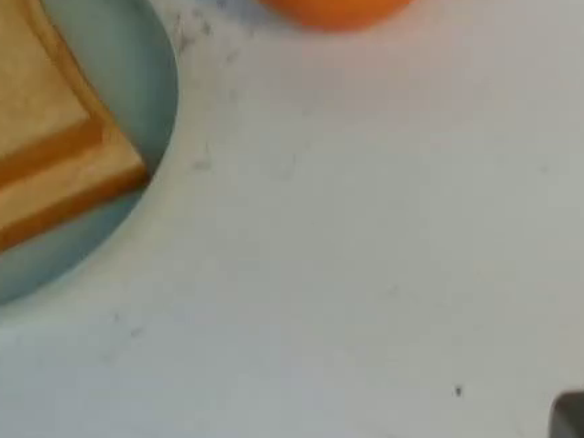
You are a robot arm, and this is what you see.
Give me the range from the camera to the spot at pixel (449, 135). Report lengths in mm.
442
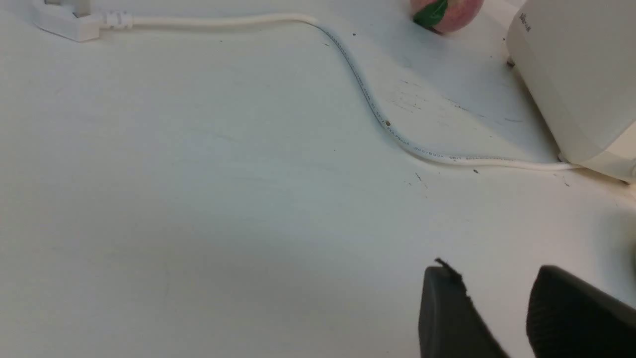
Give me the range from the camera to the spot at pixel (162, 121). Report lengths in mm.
243
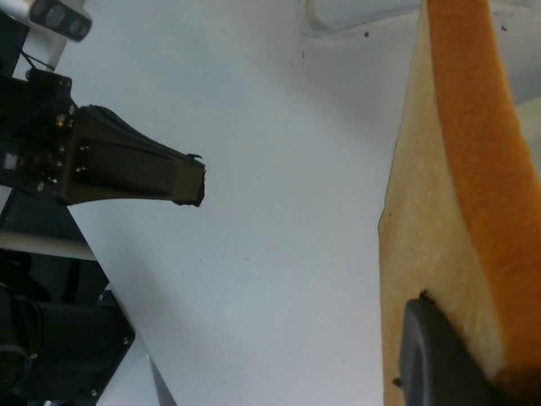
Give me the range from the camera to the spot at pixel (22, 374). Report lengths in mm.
462
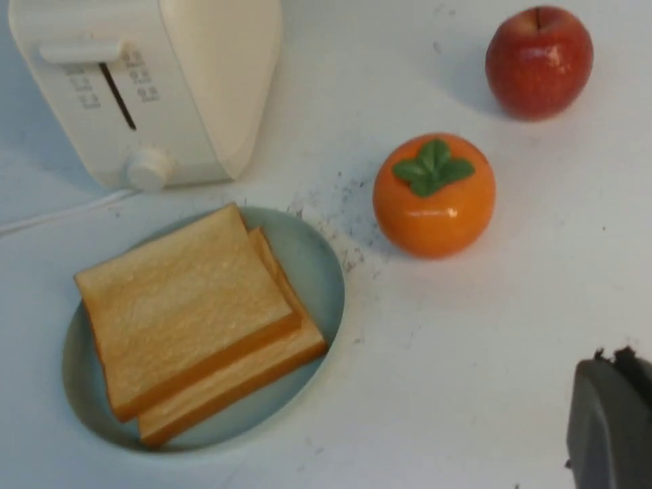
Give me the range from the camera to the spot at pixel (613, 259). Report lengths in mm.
388
